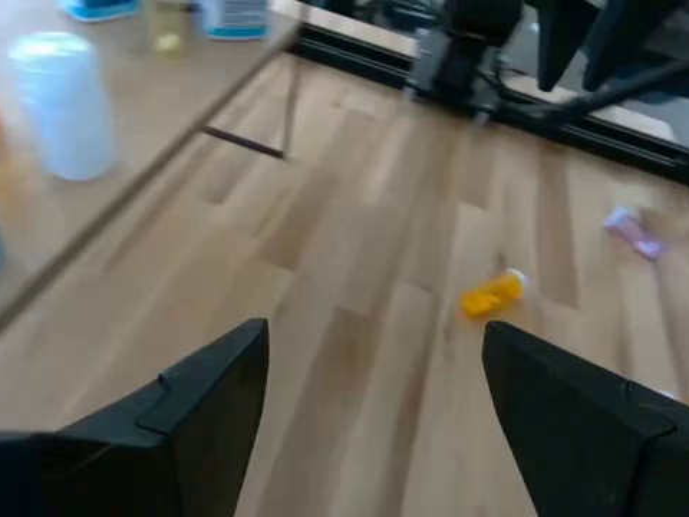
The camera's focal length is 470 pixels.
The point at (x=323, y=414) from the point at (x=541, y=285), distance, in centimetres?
25.9 centimetres
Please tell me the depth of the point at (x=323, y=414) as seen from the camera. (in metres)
0.328 metres
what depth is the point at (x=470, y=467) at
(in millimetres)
322 millimetres
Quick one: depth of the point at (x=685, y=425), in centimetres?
6.0 centimetres
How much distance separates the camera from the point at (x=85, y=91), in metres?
0.204 metres
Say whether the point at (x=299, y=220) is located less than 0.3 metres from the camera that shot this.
no
